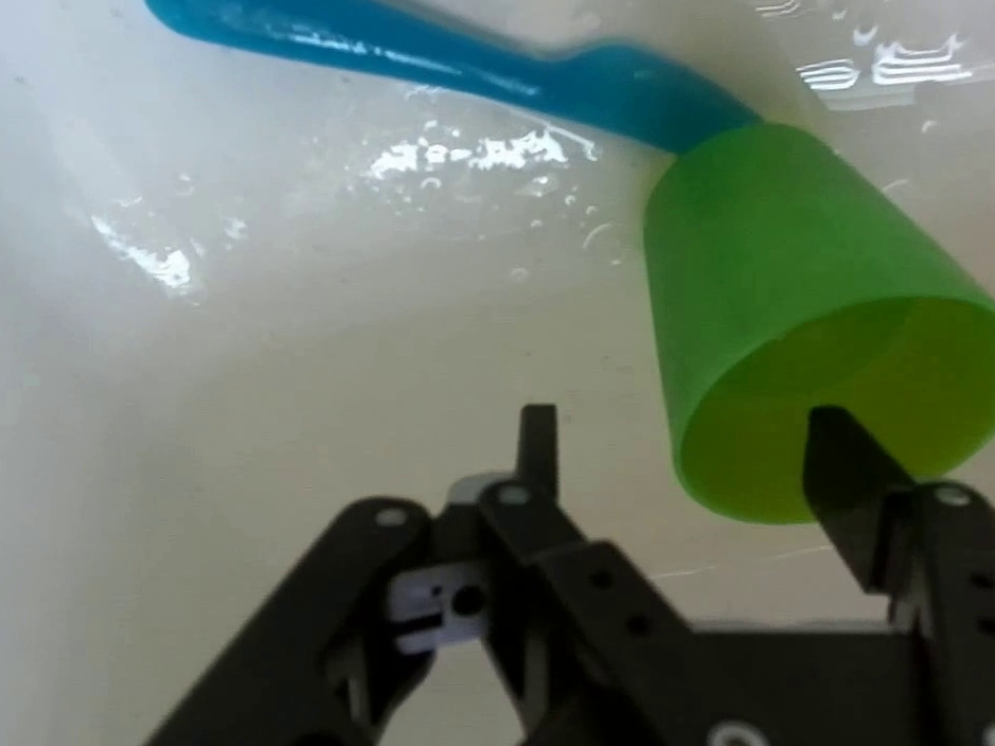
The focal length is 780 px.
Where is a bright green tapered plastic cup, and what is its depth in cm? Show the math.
Position in the image: (821, 309)
Edges: (657, 342), (984, 292)
Size in the image = √((984 − 657)² + (342 − 292)²) = 331 px
Actual size ≈ 6.5 cm
Depth = focal length × actual size / size in the image = 780 × 6.5 / 331 = 15.3 cm
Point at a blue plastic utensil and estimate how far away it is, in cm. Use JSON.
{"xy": [609, 87], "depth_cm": 19.6}
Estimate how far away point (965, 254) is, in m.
0.246
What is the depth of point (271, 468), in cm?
28.4
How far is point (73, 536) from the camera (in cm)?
21.1
